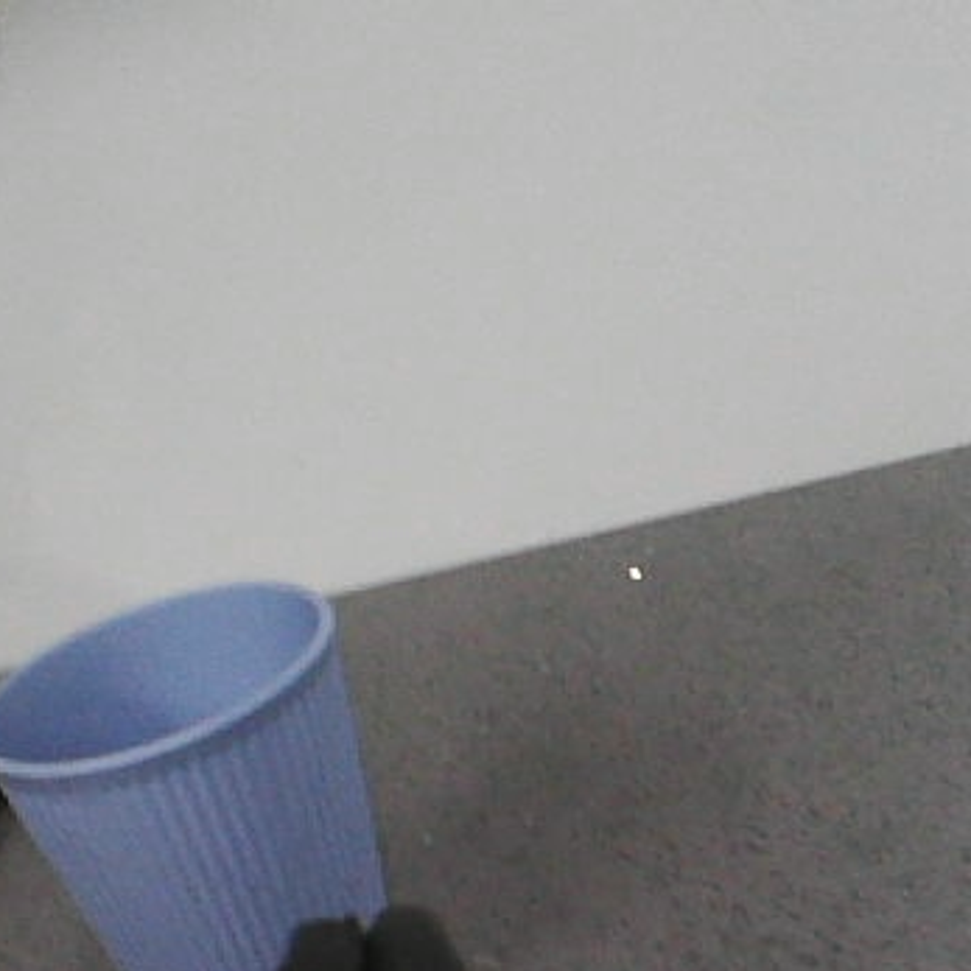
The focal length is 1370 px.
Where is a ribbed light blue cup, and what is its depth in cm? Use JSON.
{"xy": [172, 754], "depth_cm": 26.2}
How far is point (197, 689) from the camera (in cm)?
33.6
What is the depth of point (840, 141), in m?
0.504
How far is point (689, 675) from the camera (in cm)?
44.9
